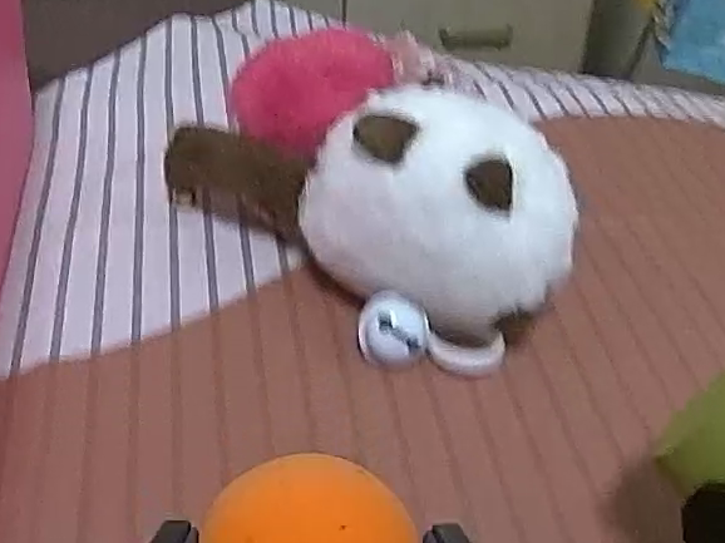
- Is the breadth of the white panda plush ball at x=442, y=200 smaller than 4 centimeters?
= No
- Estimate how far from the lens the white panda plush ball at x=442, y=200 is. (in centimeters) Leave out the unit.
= 26.0
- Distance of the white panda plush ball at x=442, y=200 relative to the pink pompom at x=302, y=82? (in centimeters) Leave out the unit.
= 8.1
